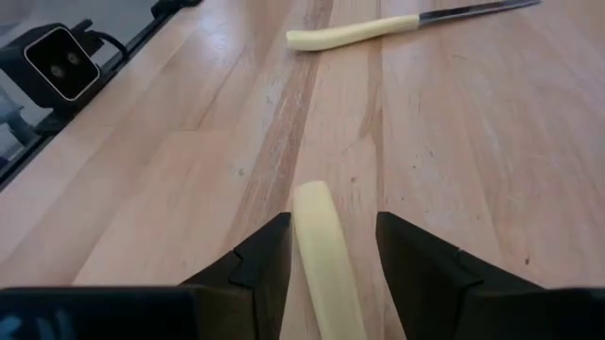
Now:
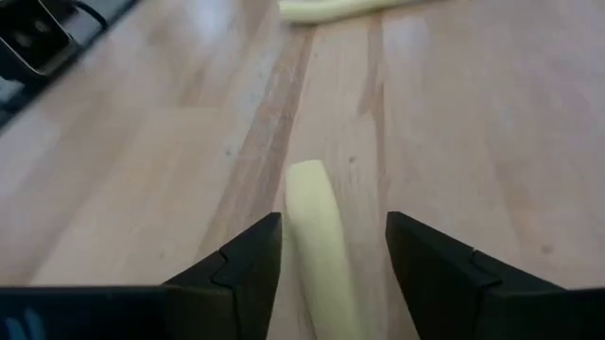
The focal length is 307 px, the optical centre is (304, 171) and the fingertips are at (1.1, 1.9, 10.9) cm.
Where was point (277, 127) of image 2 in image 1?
[285, 150]
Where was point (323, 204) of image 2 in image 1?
[327, 221]
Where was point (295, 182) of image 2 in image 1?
[301, 202]
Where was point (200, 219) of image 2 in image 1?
[218, 232]
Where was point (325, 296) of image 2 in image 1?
[330, 303]
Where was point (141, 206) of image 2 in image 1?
[164, 218]
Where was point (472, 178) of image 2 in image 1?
[462, 197]
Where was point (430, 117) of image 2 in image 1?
[425, 140]
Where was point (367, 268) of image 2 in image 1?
[367, 278]
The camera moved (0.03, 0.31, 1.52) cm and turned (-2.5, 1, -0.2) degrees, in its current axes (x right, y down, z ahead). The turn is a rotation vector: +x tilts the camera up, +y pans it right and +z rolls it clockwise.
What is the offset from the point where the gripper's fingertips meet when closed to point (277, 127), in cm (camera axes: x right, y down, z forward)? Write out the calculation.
Match in image 1: (285, 150)
Lens distortion: small
Corrected for the turn = (285, 150) rotated by (2.5, -1, 0.2) degrees = (280, 136)
Shift in y = 136 − 127 = 9 px, too small to triangulate
Estimated depth ≈ 16.3 cm
Right of the camera = (x − centre x) × depth / focal length = (277 − 304) × 16.3 / 307 = -1.4 cm
Down from the camera = (y − centre y) × depth / focal length = (127 − 171) × 16.3 / 307 = -2.3 cm
From the fingertips = (right, down, depth) − fingertips = (-1.4, -2.3, 16.3) − (1.1, 1.9, 10.9) = (-2.5, -4.2, 5.4) cm
If I closed now, would that point be between the fingertips? no
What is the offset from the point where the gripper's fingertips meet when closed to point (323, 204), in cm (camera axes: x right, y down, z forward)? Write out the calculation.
Match in image 1: (327, 221)
Lens distortion: small
Corrected for the turn = (327, 221) rotated by (2.5, -1, 0.2) degrees = (321, 207)
Shift in y = 207 − 204 = 3 px, too small to triangulate
Estimated depth ≈ 11.6 cm
Right of the camera = (x − centre x) × depth / focal length = (323 − 304) × 11.6 / 307 = 0.7 cm
Down from the camera = (y − centre y) × depth / focal length = (204 − 171) × 11.6 / 307 = 1.2 cm
From the fingertips = (right, down, depth) − fingertips = (0.7, 1.2, 11.6) − (1.1, 1.9, 10.9) = (-0.4, -0.7, 0.7) cm
If I closed now, would that point be between the fingertips? maybe
